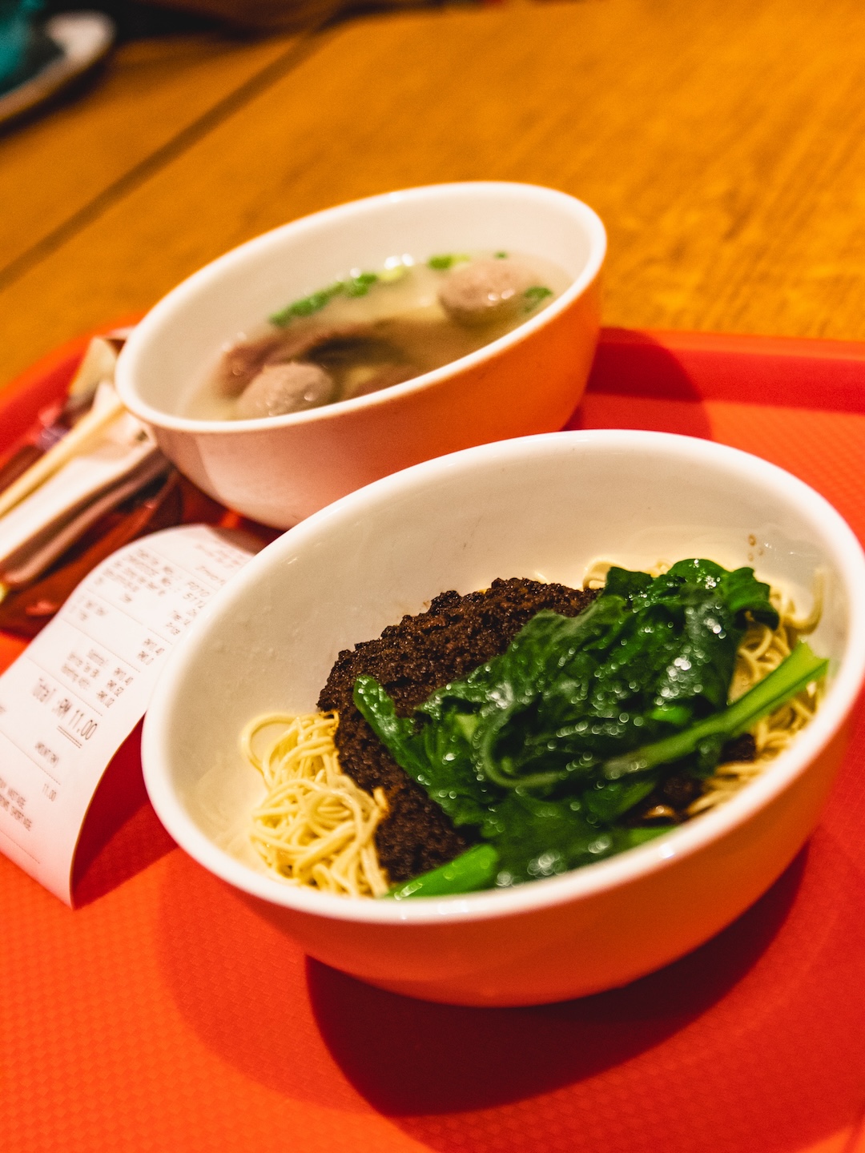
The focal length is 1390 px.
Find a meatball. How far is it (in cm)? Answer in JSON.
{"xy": [485, 291], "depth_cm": 41.2}
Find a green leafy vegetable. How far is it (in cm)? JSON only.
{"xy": [589, 715], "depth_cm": 28.4}
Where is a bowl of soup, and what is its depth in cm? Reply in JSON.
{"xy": [369, 341], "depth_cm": 42.6}
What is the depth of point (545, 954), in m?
0.25
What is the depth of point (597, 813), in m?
0.27
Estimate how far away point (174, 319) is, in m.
0.42
